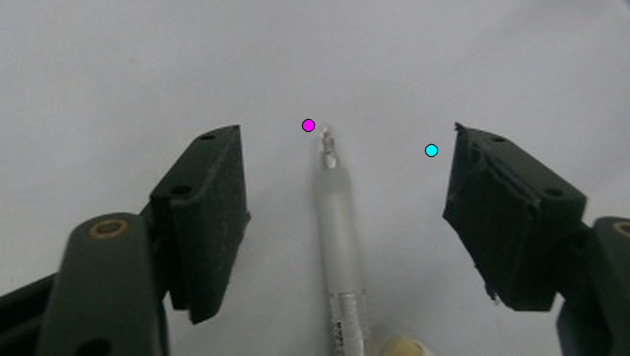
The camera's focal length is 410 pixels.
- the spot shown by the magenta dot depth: 14.0 centimeters
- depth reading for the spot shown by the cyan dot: 14.0 centimeters
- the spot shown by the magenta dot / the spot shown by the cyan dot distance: 4.3 centimeters
